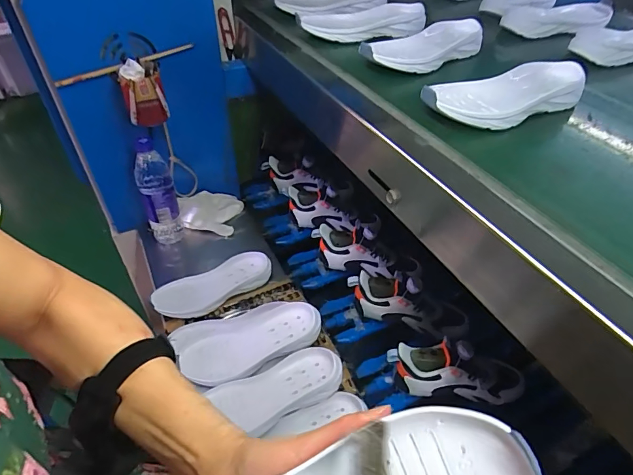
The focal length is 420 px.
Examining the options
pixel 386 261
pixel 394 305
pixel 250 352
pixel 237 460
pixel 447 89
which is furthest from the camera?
pixel 386 261

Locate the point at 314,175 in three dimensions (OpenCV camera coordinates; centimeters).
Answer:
(-0.4, -15.1, 100.5)

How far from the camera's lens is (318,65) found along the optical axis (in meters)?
0.609

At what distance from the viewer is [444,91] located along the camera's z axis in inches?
19.50

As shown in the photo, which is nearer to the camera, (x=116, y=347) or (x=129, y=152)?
(x=116, y=347)

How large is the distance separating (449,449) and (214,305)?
56.1 cm

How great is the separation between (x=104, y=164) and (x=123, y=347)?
1.869 feet

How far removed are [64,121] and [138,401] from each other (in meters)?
0.630

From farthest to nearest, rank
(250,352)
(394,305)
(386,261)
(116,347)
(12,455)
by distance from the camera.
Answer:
(386,261)
(394,305)
(250,352)
(116,347)
(12,455)

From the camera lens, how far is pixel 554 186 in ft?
1.264

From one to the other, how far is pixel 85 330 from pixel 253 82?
2.040 ft

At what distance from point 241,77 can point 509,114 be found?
0.534 m

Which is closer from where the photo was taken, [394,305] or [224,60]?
[394,305]

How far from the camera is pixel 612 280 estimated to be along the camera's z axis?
30.4cm

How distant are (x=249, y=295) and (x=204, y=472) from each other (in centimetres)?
48.6

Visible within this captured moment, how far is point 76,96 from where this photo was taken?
688mm

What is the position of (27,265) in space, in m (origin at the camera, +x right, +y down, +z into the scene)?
(-0.222, 0.021, 0.318)

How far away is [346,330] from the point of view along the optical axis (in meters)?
0.750

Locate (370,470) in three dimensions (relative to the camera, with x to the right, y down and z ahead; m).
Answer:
(0.031, 0.136, 0.243)

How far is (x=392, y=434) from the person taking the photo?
0.832 ft

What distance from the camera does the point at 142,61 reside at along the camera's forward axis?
69.2 centimetres

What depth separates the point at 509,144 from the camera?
0.462m

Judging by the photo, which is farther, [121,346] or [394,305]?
[394,305]
